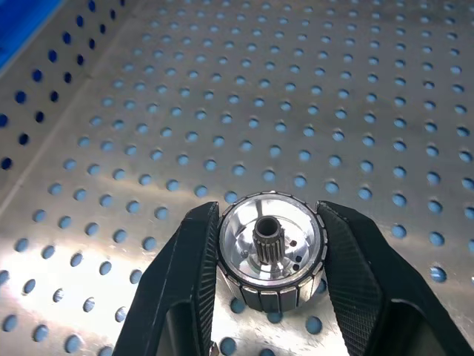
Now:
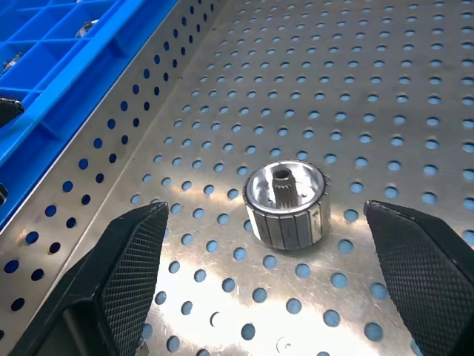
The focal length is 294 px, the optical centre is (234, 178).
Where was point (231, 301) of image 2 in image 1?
out of view
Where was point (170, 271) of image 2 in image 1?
[63, 354]
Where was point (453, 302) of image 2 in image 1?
on the gripper
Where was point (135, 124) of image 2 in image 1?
[22, 144]
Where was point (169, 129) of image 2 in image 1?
[71, 149]
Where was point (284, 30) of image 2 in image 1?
[218, 32]
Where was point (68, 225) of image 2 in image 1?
out of view
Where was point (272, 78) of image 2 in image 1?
[202, 94]
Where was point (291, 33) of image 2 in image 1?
[227, 36]
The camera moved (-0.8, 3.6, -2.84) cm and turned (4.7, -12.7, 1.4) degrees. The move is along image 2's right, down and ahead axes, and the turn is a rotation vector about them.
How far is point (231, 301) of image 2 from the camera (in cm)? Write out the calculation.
In image 1: out of view, so can't triangulate
Depth by eye ≈ 13.8 cm
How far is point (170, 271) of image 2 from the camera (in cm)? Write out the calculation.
In image 1: (63, 354)
Lens distortion: small
Without the rotation = (63, 354) rotated by (-4.7, 12.7, -1.4) degrees = (139, 373)
Shift in y = 373 - 271 = 102 px
Pixels from centre = 373 - 178 = 195 px
Depth = (focal length × move down - pixels from centre × move ahead) / shift = (294 × 3.6 - 195 × (-2.84)) / 102 = (1058.4 - (-553.8)) / 102 = 1612.2 / 102 = 15.8 cm
